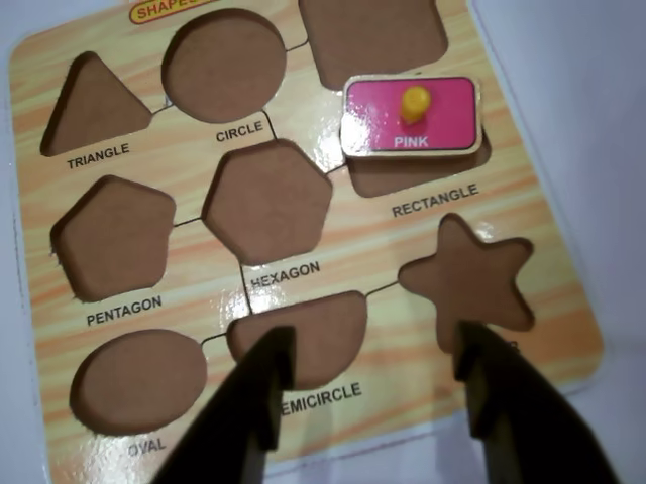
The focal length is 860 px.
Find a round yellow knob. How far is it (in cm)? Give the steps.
Location: (413, 116)
Edge pixels: (401, 104), (429, 104)
Apparent size = 429 - 401 = 28 px
Real size ≈ 1.4 cm
Depth = focal length · real size / apparent size = 860 · 1.4 / 28 = 43.0 cm
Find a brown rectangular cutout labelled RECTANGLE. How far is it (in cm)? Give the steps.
Location: (419, 176)
Edge pixels: (351, 179), (490, 155)
Apparent size = √((490 - 351)² + (179 - 155)²) = 141 px
Real size ≈ 7.1 cm
Depth = focal length · real size / apparent size = 860 · 7.1 / 141 = 43.3 cm
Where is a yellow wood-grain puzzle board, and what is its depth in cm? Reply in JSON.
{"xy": [192, 198], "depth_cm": 45.8}
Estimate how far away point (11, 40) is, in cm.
51.8
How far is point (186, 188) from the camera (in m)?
0.460
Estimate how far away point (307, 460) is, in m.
0.405
